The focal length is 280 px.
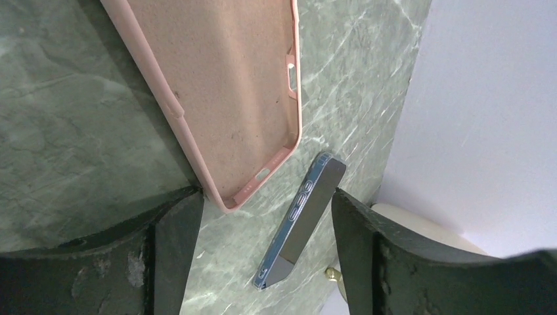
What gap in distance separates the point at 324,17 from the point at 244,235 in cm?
16.2

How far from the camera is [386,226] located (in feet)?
0.30

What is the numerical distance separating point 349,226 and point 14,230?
115mm

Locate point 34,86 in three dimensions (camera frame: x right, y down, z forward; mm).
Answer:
(-67, -20, 78)

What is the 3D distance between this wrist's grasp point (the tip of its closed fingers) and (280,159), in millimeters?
46

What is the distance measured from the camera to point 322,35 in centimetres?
18.2

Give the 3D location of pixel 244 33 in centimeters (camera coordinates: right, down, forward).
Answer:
(-1.5, -5.5, 12.4)

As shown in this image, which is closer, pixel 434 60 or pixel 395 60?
pixel 395 60

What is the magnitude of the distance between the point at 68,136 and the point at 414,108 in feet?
1.56

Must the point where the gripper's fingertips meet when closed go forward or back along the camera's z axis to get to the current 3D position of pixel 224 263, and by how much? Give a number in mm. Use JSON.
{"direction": "forward", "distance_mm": 61}

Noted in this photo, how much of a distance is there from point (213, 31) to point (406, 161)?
51.8cm

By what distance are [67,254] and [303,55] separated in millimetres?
156

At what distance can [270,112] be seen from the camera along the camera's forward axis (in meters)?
0.17

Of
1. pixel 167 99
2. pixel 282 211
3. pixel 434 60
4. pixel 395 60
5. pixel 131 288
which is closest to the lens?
pixel 131 288

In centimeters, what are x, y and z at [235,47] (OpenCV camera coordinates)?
(-1.8, -4.9, 12.3)

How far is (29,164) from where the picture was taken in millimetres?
85

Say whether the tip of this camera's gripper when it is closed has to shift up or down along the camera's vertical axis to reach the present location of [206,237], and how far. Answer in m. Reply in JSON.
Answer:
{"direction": "down", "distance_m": 0.031}

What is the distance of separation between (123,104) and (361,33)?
0.636 feet

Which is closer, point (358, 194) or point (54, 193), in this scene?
point (54, 193)

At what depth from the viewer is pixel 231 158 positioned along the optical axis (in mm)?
156

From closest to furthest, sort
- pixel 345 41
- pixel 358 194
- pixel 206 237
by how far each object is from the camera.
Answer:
pixel 206 237 < pixel 345 41 < pixel 358 194

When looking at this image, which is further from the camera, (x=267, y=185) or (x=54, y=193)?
(x=267, y=185)

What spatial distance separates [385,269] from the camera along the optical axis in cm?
7.6

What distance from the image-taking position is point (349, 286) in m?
0.11

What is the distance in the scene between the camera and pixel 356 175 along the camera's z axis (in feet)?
1.39

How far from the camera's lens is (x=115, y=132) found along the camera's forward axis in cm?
10.1

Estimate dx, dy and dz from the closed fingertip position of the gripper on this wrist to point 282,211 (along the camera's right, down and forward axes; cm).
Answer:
(1.1, 3.0, 10.6)
